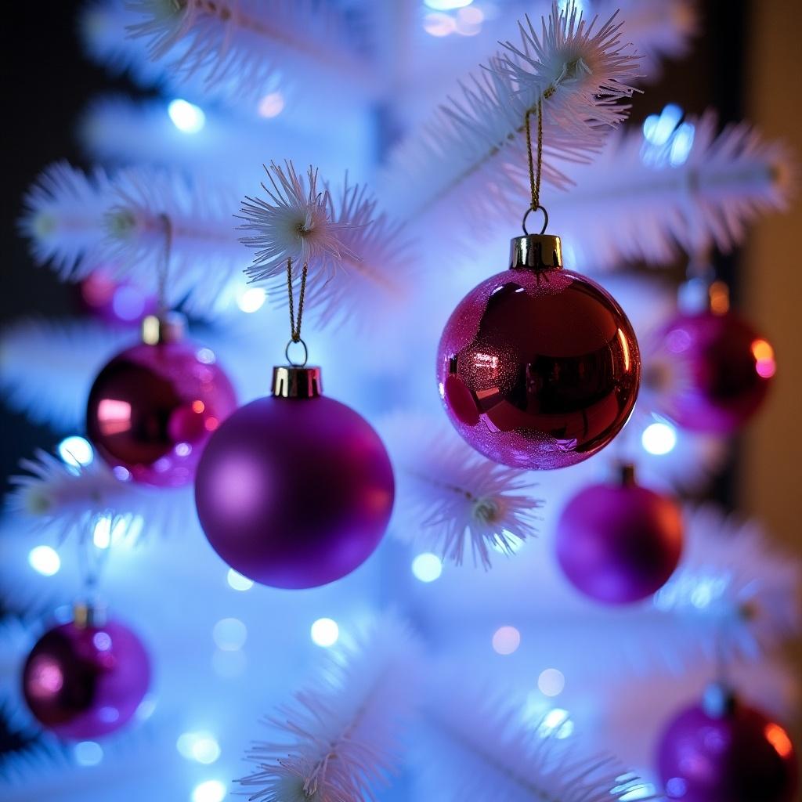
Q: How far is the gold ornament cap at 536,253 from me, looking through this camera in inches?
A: 13.4
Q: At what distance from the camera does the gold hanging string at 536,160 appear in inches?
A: 14.3
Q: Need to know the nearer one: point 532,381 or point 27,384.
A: point 532,381
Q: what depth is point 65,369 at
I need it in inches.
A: 20.3
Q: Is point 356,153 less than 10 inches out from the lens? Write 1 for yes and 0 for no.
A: 0
